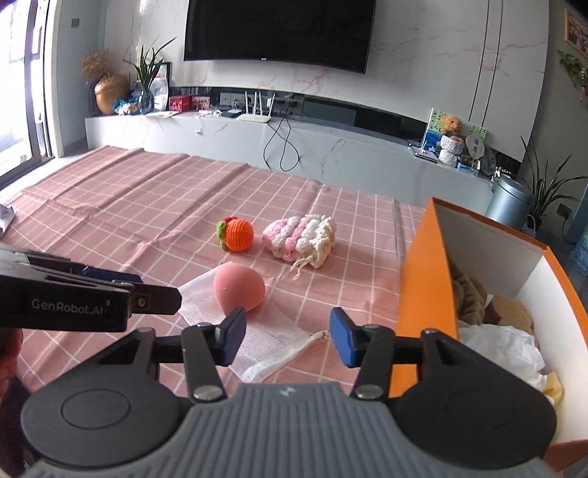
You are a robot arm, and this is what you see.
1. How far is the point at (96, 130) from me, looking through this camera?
175.3cm.
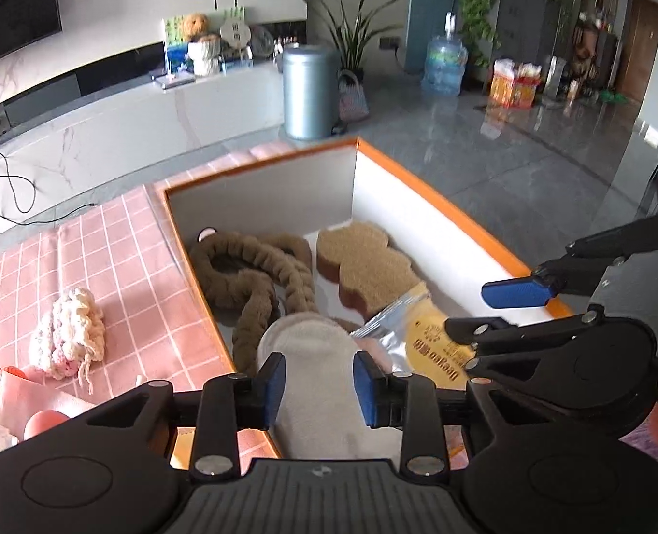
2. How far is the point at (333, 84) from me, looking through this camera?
138.4cm.
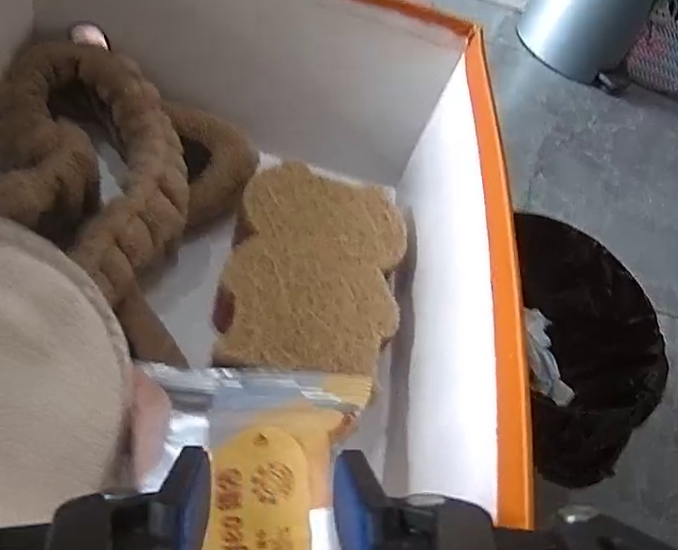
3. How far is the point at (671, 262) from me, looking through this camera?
112.7cm.
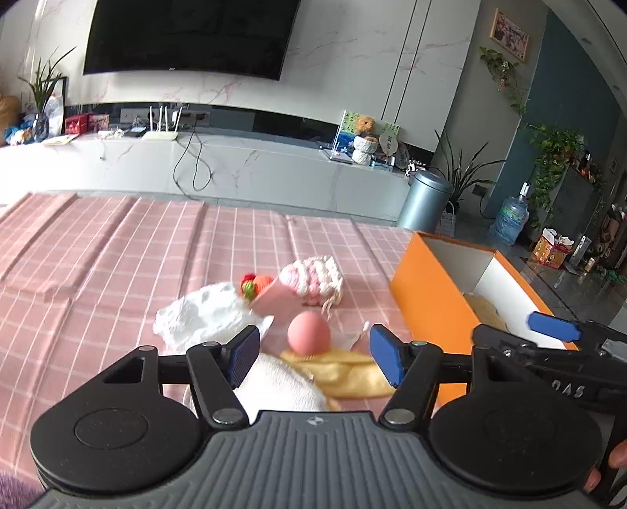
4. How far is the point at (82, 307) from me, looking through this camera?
29.7cm.
